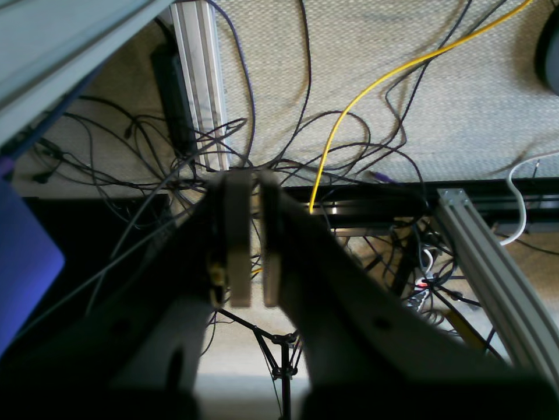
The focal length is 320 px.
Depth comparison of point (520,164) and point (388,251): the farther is point (388,251).
